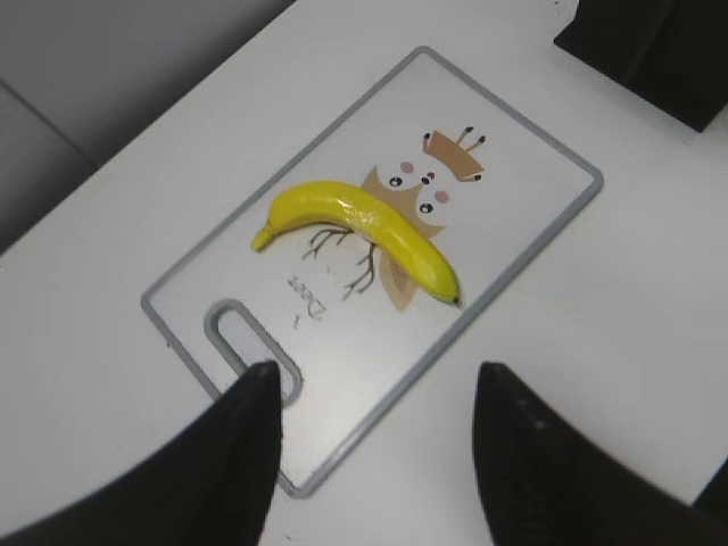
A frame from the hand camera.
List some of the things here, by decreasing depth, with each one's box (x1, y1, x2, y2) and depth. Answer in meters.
1. white cutting board: [142, 48, 602, 497], 0.479 m
2. yellow banana: [253, 181, 460, 305], 0.462 m

